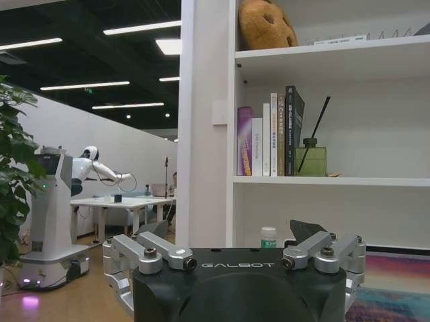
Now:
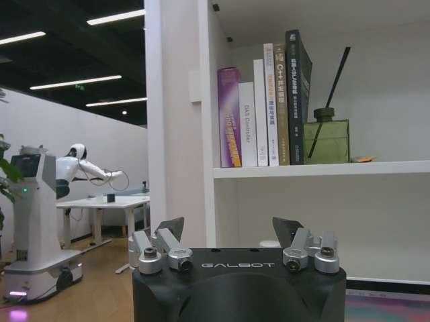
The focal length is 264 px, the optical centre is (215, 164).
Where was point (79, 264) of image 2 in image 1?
[87, 258]
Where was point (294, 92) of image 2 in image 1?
[290, 127]
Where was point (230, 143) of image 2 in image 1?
[244, 159]
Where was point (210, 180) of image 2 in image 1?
[231, 184]
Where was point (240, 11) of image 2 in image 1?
[255, 67]
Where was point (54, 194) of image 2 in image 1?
[69, 191]
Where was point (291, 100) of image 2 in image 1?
[287, 132]
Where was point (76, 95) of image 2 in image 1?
[83, 97]
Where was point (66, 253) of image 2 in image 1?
[76, 247]
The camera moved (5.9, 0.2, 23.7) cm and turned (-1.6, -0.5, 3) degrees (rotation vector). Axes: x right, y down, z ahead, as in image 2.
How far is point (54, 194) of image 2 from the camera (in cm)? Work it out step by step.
In image 1: (69, 191)
Lens distortion: small
Corrected for the turn = (69, 191) rotated by (1.6, 0.5, -3) degrees = (74, 191)
Shift in x = 74 - 54 = 20 px
Pixels from centre = 74 - 215 = -141 px
Depth = (focal length * move right - pixels from centre * move ahead) / shift = (264 * 5.9 - (-141) * 23.7) / 20 = (1557.6 - (-3341.7)) / 20 = 4899.3 / 20 = 245.0 cm
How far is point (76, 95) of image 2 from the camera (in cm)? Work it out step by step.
In image 1: (83, 97)
Lens distortion: small
Corrected for the turn = (83, 97) rotated by (1.6, 0.5, -3) degrees = (81, 96)
Shift in x = 81 - 76 = 5 px, too small to triangulate
Estimated depth ≈ 703.4 cm
